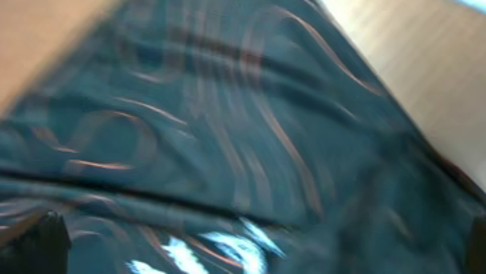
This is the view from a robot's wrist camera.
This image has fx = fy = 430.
What's the forward offset of the patterned fabric at (x=258, y=194) from the fingertips along the tool axis? Give it in mm. Format: JSON
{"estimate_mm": 161}
Is the patterned fabric at (x=258, y=194) left or right of the gripper, and by how much? Give it in mm. Format: JSON Count left as positive.
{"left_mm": 7}
